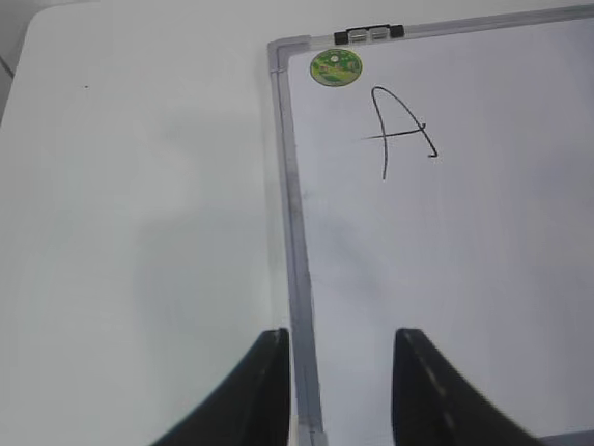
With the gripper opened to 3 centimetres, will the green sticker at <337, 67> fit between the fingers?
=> no
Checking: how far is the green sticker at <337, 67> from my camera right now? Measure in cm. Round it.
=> 55 centimetres
